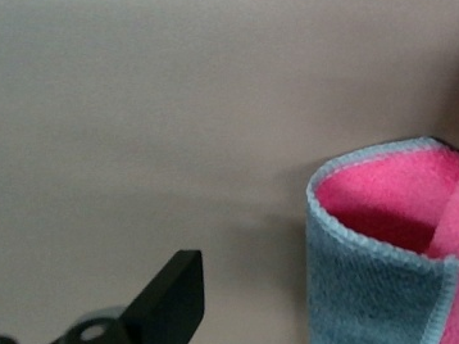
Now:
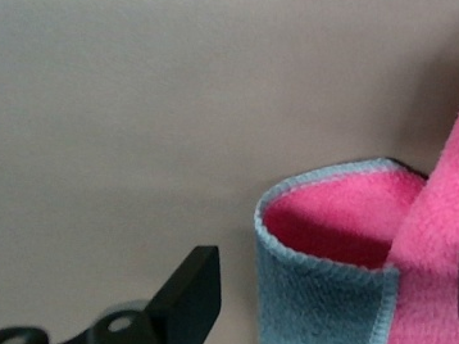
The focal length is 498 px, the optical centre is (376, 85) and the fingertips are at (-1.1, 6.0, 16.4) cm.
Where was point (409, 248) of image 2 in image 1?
out of view
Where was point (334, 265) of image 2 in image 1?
[393, 249]
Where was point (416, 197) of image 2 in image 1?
out of view
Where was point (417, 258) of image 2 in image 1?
out of view
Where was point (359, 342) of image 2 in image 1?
[416, 326]
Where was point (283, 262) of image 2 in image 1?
[344, 243]
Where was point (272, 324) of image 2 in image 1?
[328, 305]
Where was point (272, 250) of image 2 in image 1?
[332, 232]
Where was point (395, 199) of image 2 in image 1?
[440, 177]
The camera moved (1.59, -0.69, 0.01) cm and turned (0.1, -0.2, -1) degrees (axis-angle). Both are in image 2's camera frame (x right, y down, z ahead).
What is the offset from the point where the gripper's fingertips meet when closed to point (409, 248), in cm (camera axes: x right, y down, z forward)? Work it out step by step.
Match in image 1: out of view, so can't triangulate
Depth ~ 16.1 cm
Right of the camera = (x - centre x) * depth / focal length = (409 - 376) * 16.1 / 498 = 1.1 cm
Down from the camera = (y - centre y) * depth / focal length = (248 - 85) * 16.1 / 498 = 5.3 cm
From the fingertips = (right, down, depth) - fingertips = (1.1, 5.3, 16.1) - (-1.1, 6.0, 16.4) = (2.2, -0.7, -0.3) cm
Between the fingers? maybe
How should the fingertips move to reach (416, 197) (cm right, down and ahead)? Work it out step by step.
Match in image 1: out of view, so can't triangulate
Depth ~ 17.8 cm
Right of the camera = (x - centre x) * depth / focal length = (416 - 376) * 17.8 / 498 = 1.4 cm
Down from the camera = (y - centre y) * depth / focal length = (197 - 85) * 17.8 / 498 = 4.0 cm
From the fingertips = (right, down, depth) - fingertips = (1.4, 4.0, 17.8) - (-1.1, 6.0, 16.4) = (2.5, -2.0, 1.4) cm
Between the fingers? no
